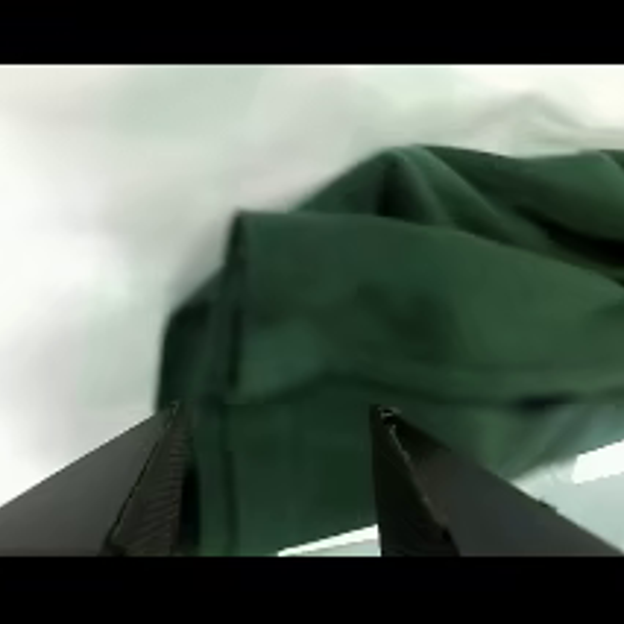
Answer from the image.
Input: Do you think point <48, 297> or point <522, 142> is closer to the camera? Use a full sentence.
Output: In the depth comparison of point <48, 297> and point <522, 142>, the closer one is point <48, 297>.
Input: need distance point <147, 268> to point <522, 142>
Use a full sentence.
Output: Measured point to point, point <147, 268> and point <522, 142> are 161 mm apart.
Input: Distance of point <224, 118> from camera < 89 mm? (yes/no)
Output: No.
Input: In this image, is point <147, 268> over 90 mm away from the camera? (yes/no)
Output: Yes.
Input: Please tell me the depth of point <212, 153> as seen from the camera. Use a full sentence.
Output: Point <212, 153> appears at a camera distance of 204 mm.
Input: Please give distance of point <212, 153> from point <224, 118>. Use a full sentence.
Output: distance from point <212, 153> to point <224, 118> is roughly 11 mm
Input: does point <168, 221> sit further than 100 mm away from the lens
(yes/no)
Output: Yes.
